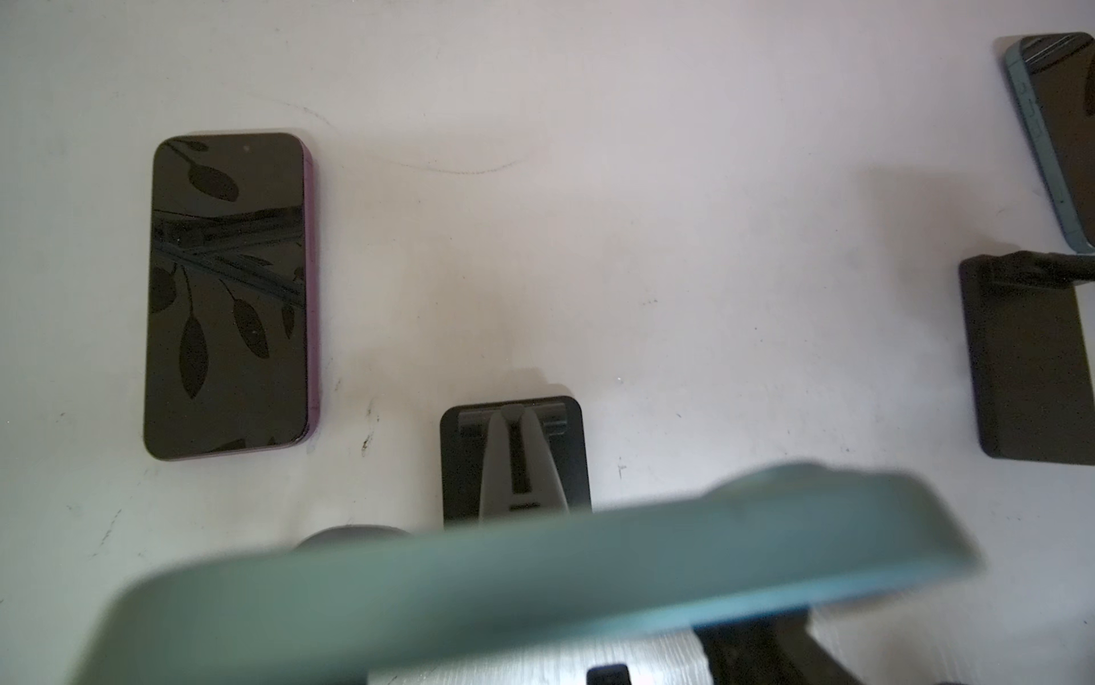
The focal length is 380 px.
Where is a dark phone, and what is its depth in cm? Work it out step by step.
Location: (230, 362)
Edges: (230, 135), (230, 450)
Size in the image = 450 − 135 = 315 px
Physical size ≈ 14.6 cm
Depth = focal length × physical size / size in the image = 380 × 14.6 / 315 = 17.6 cm
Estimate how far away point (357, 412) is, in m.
0.19
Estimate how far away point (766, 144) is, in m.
0.24
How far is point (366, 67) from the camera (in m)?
0.22
